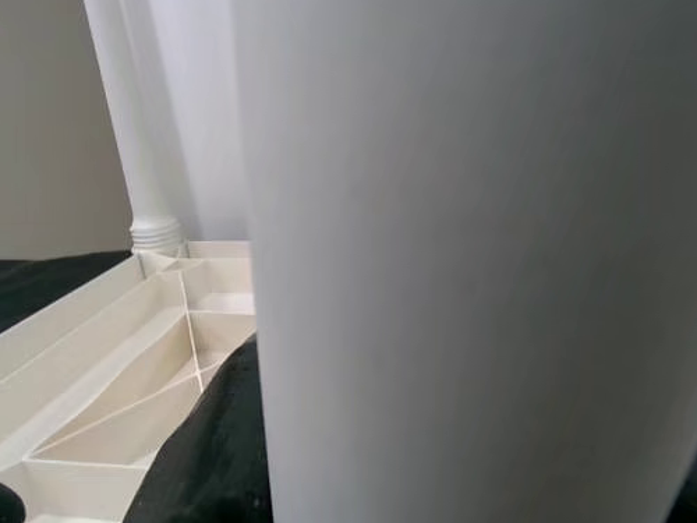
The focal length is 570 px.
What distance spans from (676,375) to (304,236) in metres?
0.037

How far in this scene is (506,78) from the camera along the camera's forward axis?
1.62 inches

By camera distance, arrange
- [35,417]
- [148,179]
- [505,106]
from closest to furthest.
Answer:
[505,106], [35,417], [148,179]

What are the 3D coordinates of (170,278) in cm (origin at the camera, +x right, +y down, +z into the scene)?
(-17.5, 1.7, 56.1)

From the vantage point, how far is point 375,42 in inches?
1.67

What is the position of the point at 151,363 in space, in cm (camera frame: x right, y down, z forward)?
(-13.7, 7.1, 39.5)

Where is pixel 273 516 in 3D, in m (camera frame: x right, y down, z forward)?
(-0.008, 0.028, 0.061)

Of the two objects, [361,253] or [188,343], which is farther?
[188,343]

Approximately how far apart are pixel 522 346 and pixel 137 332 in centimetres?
45.8

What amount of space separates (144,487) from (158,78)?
59.3 cm

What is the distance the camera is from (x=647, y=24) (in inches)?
1.54

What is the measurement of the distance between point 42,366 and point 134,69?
329mm

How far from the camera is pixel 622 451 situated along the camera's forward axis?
0.178ft

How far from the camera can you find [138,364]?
383 millimetres

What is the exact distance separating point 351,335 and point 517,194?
1.9 cm

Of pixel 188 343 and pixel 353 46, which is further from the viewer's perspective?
pixel 188 343

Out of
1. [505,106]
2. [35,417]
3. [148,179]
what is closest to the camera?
[505,106]

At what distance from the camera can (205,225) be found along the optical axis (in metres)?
0.627

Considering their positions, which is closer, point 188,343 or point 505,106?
point 505,106

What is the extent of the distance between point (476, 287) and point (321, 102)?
2.0 cm

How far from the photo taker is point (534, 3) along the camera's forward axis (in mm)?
39

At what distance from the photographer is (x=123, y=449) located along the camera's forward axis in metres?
0.319

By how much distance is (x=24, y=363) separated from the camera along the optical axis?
40.8 cm
